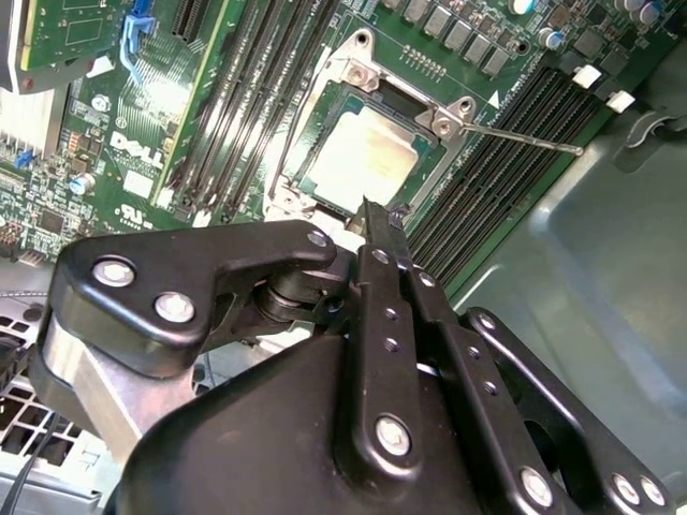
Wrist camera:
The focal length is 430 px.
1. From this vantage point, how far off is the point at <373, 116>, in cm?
19.2
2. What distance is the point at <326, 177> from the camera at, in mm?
207
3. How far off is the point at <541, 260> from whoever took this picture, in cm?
20.5
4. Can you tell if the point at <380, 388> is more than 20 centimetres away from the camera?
No
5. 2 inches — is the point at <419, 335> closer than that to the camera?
No
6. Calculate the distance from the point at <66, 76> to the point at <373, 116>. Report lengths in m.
0.121
